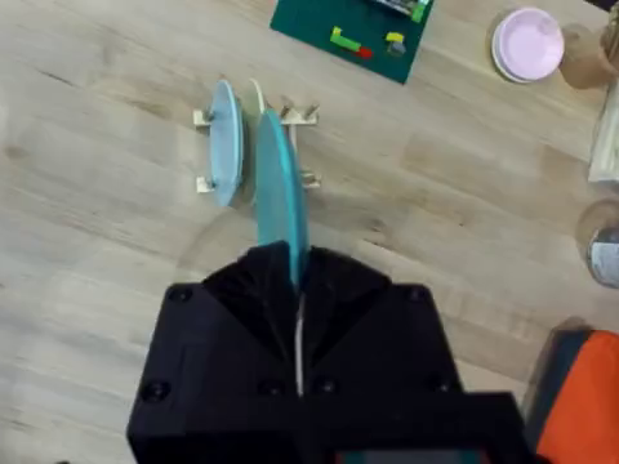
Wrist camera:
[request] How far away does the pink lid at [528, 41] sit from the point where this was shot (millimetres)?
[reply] 543 millimetres
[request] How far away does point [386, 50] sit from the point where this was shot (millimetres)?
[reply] 519 millimetres
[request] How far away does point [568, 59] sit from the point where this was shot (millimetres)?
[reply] 552 millimetres
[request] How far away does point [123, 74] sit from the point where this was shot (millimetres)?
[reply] 469 millimetres
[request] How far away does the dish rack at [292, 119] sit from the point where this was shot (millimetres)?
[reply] 490 millimetres
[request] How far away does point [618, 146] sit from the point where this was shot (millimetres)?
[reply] 568 millimetres
